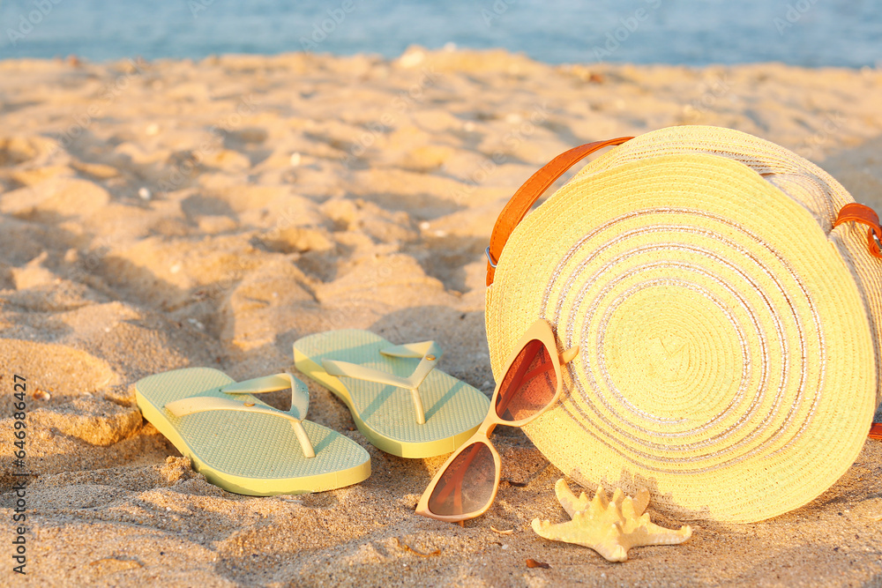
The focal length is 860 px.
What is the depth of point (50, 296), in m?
0.848
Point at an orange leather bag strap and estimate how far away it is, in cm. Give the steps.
Location: (534, 195)
Edge pixels: (486, 251), (620, 137)
Apparent size = √((620 − 486)² + (251 − 137)²) = 176 px
Physical size ≈ 12.4 cm
Distance = focal length × physical size ÷ apparent size = 860 × 12.4 ÷ 176 = 60.6 cm
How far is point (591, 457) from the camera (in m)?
0.591
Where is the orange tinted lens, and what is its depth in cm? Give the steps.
Location: (526, 383)
Edge pixels: (510, 420), (544, 346)
Apparent size = √((544 − 510)² + (420 − 346)²) = 81 px
Physical size ≈ 5.6 cm
Distance = focal length × physical size ÷ apparent size = 860 × 5.6 ÷ 81 = 59.5 cm
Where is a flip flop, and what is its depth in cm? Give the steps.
Location: (250, 433)
Edge pixels: (135, 389), (366, 477)
Apparent size = √((366 − 135)² + (477 − 389)²) = 247 px
Physical size ≈ 18.5 cm
Distance = focal length × physical size ÷ apparent size = 860 × 18.5 ÷ 247 = 64.4 cm
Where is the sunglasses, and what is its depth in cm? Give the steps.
Location: (506, 409)
Edge pixels: (441, 520), (554, 338)
Apparent size = √((554 − 441)² + (520 − 338)²) = 214 px
Physical size ≈ 14.5 cm
Distance = focal length × physical size ÷ apparent size = 860 × 14.5 ÷ 214 = 58.3 cm
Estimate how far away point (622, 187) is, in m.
0.550
